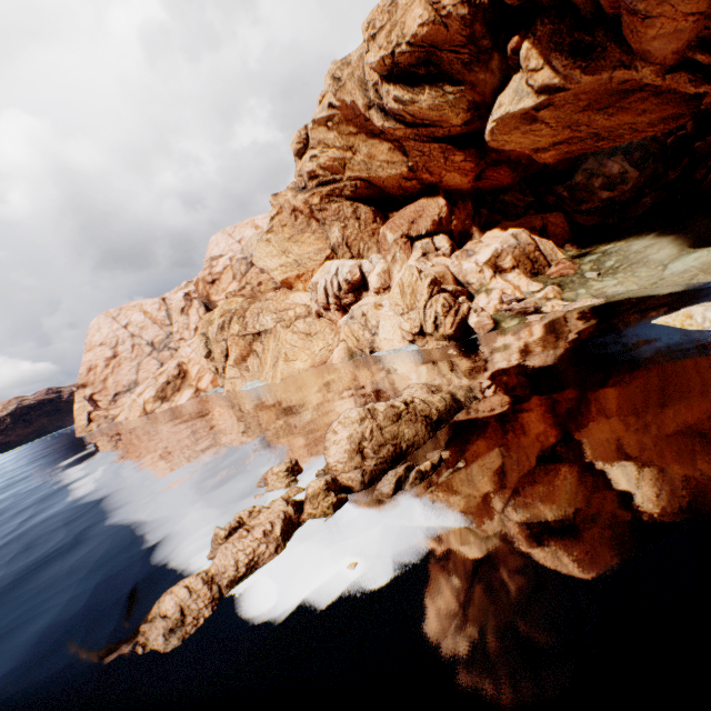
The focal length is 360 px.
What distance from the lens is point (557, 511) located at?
31.5 feet

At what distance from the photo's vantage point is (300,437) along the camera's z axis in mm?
23406

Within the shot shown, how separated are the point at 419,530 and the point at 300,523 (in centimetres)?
488

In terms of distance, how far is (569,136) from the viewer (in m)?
31.5

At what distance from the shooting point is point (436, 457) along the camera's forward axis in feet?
45.3

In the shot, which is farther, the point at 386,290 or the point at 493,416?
the point at 386,290

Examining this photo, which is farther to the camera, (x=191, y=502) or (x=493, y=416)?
(x=191, y=502)

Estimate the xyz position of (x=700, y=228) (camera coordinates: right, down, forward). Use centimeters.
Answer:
(2955, -1090, 3045)

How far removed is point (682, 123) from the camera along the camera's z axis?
29.8 meters

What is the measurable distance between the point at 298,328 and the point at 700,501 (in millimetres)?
51370

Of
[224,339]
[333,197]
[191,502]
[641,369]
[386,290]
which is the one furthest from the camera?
[224,339]

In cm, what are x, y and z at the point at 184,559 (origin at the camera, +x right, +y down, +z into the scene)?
(-668, 798, 1392)

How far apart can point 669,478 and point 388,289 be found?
37.7 meters

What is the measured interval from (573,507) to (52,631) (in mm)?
17605

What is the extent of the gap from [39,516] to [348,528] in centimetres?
2938

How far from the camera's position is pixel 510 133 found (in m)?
32.0

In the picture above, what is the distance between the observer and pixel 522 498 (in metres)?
10.5

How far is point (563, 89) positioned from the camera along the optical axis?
2659cm

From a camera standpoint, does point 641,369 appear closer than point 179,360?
Yes

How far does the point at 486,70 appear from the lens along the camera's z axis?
2911 cm

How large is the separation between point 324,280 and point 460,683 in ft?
161

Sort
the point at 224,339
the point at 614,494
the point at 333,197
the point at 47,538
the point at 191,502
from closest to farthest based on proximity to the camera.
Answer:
the point at 614,494 < the point at 191,502 < the point at 47,538 < the point at 333,197 < the point at 224,339

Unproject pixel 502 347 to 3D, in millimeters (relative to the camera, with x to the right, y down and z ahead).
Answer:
(11089, -628, 26781)
